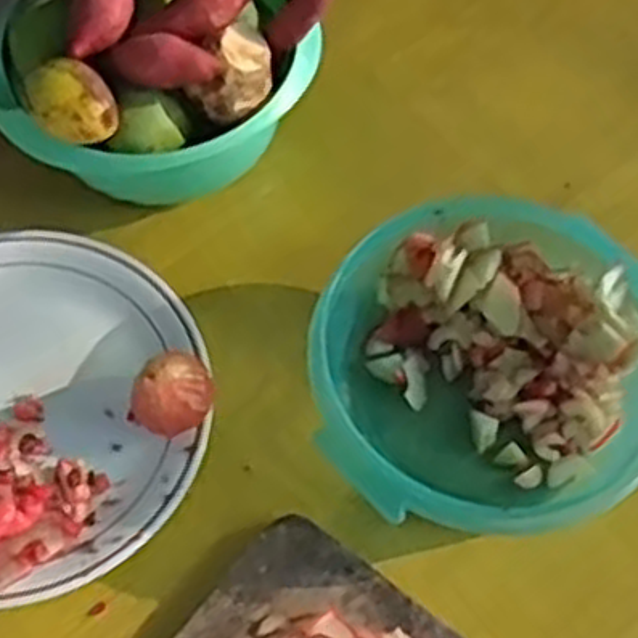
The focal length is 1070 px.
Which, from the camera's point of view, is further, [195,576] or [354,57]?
[354,57]

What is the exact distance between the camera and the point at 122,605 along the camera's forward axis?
56.1cm

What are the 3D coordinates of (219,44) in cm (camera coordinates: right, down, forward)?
(-5.6, -15.4, 60.2)

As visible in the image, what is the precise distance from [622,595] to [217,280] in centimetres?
29.7

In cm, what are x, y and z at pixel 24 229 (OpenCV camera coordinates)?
(-18.2, -5.6, 66.2)

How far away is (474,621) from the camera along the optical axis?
1.856 ft

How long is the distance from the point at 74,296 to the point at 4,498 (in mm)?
132

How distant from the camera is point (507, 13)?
778mm

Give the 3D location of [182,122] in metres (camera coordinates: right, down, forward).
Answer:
(-0.079, -0.113, 0.615)

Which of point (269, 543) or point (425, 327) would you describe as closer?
point (269, 543)

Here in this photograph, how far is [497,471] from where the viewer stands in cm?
60.1

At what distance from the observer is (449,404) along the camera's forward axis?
24.35 inches

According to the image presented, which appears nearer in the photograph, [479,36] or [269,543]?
[269,543]

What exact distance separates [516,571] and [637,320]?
0.497 feet

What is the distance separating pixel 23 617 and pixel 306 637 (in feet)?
0.496

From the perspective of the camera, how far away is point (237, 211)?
682 mm

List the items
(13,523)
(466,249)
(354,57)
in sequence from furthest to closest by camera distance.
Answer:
(354,57), (466,249), (13,523)

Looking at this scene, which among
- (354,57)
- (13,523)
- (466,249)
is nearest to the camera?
(13,523)

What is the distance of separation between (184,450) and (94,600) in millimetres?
91

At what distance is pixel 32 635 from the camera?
21.87 inches

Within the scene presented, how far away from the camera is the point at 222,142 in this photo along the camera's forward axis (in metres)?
0.619

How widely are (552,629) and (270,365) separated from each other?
21.7 cm

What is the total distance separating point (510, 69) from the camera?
0.754 m
